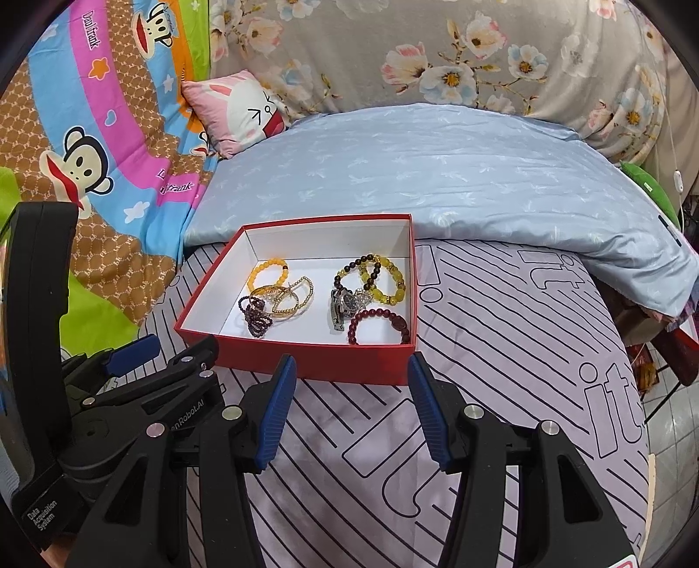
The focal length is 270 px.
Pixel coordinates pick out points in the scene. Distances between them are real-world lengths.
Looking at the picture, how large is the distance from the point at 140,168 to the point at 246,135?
0.42m

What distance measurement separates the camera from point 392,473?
0.18 m

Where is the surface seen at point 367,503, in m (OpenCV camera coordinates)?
(0.013, 0.162, 0.163)

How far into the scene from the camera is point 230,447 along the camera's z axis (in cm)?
6.0

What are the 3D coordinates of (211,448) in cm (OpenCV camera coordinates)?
(-3.8, 4.2, 5.8)

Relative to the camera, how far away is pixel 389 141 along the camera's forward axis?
2.043 feet

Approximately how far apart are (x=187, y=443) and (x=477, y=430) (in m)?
0.09

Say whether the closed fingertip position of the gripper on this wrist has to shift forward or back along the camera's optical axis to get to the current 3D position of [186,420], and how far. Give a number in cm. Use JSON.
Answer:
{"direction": "back", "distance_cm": 4.4}

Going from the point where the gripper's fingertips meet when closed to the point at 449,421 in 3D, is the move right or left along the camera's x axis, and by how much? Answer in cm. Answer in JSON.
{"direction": "right", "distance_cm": 3.0}

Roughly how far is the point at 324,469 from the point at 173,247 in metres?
0.45

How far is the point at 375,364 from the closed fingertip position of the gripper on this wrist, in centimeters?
8.0

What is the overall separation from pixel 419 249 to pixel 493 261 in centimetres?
10.3

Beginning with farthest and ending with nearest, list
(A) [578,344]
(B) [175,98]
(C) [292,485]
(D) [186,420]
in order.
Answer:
(B) [175,98], (A) [578,344], (C) [292,485], (D) [186,420]

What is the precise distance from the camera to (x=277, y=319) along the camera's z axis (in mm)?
306

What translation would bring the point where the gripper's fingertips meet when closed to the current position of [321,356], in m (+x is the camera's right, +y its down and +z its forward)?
(-0.024, 0.012, 0.077)

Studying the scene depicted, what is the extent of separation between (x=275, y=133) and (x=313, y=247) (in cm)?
81.7

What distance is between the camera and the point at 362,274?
1.097 feet

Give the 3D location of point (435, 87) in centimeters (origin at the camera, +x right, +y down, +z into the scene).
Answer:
(32.2, -78.7, 77.5)

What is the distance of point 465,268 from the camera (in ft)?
1.04

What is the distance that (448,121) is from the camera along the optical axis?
73.7 centimetres

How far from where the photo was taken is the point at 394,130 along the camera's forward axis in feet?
2.27

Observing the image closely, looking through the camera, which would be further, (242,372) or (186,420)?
(242,372)

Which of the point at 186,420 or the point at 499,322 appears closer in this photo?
the point at 186,420

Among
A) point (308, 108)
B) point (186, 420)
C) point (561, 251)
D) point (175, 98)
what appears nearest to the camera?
point (186, 420)

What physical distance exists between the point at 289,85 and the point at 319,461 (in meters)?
1.19

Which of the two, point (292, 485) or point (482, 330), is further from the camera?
point (482, 330)

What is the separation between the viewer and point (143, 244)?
40.8 centimetres
